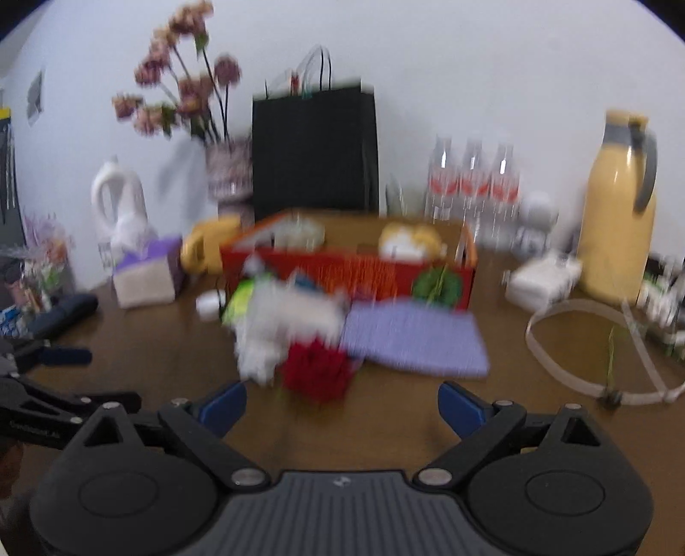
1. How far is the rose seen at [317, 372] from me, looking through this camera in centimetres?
24.2
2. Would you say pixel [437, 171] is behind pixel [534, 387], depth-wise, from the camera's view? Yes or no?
Yes.
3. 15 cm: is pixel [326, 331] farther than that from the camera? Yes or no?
Yes.
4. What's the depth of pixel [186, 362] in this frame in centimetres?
29.7
